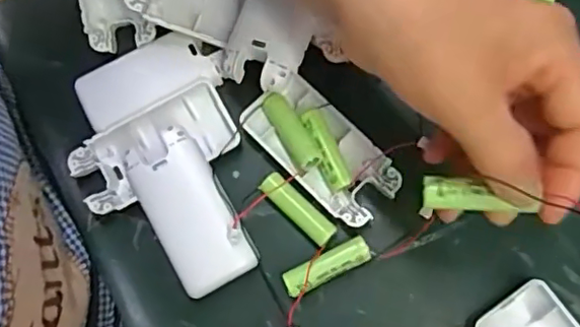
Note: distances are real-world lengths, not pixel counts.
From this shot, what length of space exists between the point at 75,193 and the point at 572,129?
271 millimetres

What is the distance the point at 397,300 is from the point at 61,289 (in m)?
0.181

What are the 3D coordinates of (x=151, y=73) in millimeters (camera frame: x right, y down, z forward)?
(-84, -54, 359)

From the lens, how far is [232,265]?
324mm

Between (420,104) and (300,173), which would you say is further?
(300,173)

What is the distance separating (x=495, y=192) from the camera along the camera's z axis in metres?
0.246

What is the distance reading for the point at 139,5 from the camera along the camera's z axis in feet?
1.119

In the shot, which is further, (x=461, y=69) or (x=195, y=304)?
(x=195, y=304)

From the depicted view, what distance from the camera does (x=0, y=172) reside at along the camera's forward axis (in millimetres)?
268

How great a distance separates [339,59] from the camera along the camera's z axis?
0.338 meters

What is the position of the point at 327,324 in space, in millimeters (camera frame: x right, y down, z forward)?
(20, 88, 324)

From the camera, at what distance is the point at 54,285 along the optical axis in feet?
1.012

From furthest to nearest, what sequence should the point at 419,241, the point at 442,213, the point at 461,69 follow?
the point at 419,241, the point at 442,213, the point at 461,69

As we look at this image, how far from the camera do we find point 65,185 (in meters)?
0.355

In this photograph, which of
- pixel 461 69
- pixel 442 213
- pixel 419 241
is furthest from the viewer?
pixel 419 241

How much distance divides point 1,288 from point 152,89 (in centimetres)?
14.7

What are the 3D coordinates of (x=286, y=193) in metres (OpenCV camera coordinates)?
(-0.002, 0.017, 0.333)

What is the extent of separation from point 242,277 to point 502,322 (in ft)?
0.473

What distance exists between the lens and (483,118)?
0.216 metres

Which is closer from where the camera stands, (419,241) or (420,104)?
(420,104)

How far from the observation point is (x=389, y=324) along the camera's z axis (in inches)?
12.62

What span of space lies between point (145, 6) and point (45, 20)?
0.096m

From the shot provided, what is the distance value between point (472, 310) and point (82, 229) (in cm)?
22.8
